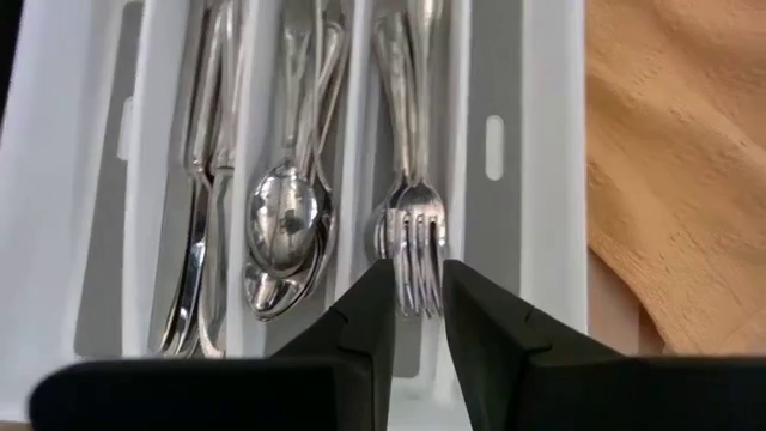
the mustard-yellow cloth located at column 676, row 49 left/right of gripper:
Right.
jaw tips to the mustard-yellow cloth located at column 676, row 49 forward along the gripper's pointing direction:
17.6 centimetres.
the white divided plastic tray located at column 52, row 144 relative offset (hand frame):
Left 20.3 centimetres / up 1.5 centimetres / forward 12.9 centimetres.
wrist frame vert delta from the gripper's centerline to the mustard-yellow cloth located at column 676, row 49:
Up 6.7 centimetres.
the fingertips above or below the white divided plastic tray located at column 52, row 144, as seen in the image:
Below.
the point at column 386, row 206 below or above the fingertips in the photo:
Above.
